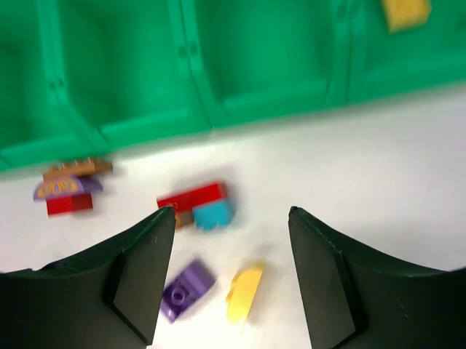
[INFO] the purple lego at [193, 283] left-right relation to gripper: left
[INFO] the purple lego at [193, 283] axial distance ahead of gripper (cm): 2
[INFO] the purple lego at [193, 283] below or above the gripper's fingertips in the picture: below
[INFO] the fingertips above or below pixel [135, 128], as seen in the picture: below
